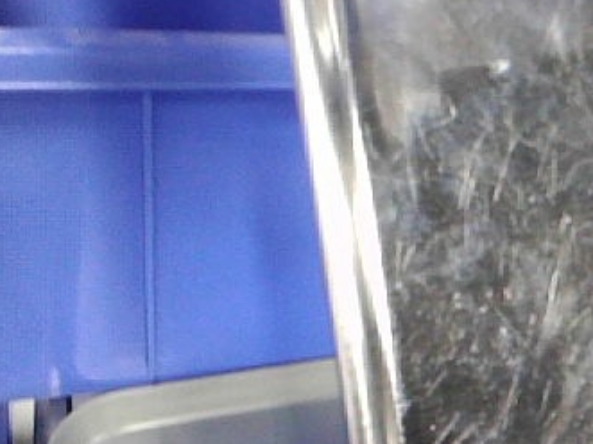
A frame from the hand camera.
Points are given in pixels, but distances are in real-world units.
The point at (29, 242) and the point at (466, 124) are 0.244 metres apart.
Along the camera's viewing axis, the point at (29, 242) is 0.339 metres out.
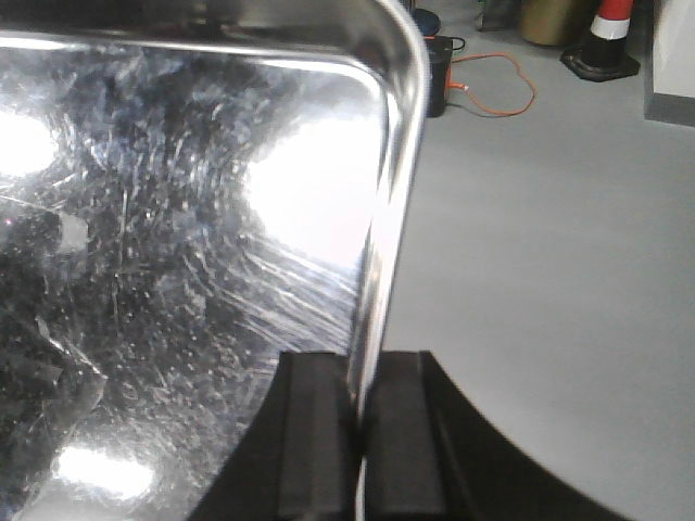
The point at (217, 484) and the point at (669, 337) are 1.540 metres apart.
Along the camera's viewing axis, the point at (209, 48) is 0.210 metres out.
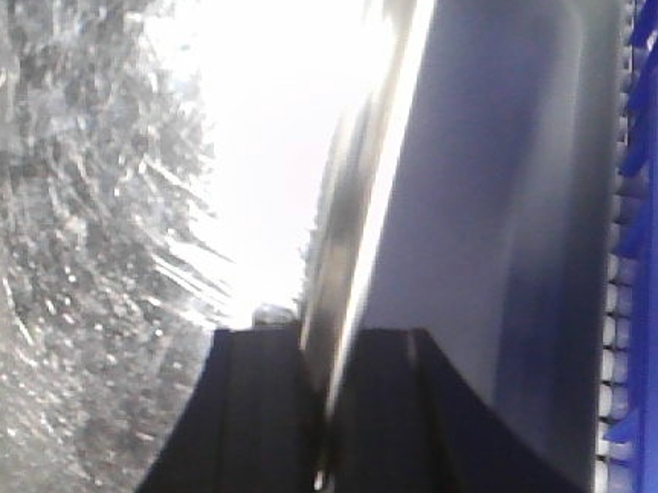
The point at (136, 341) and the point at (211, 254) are 0.027 metres apart.
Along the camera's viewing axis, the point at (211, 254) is 0.177 metres out.
